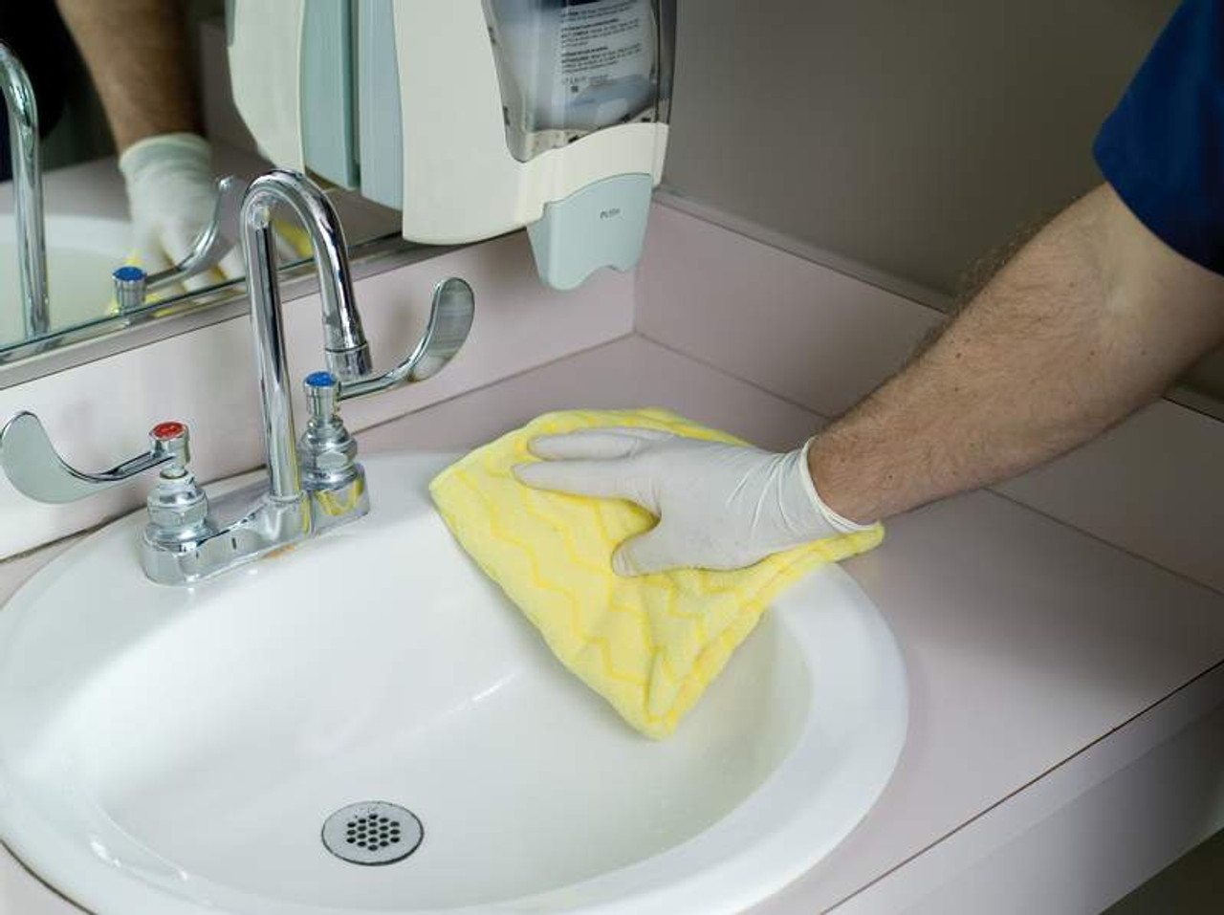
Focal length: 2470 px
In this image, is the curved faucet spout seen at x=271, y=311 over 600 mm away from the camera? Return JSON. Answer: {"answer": true}
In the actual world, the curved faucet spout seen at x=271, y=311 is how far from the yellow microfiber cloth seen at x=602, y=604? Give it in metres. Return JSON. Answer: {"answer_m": 0.256}
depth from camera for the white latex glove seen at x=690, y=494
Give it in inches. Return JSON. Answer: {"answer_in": 54.6}
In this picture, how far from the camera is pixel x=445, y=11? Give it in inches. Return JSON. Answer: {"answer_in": 54.4}
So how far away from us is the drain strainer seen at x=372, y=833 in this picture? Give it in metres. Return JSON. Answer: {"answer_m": 1.364}
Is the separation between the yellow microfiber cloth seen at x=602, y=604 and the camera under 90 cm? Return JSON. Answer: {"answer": false}
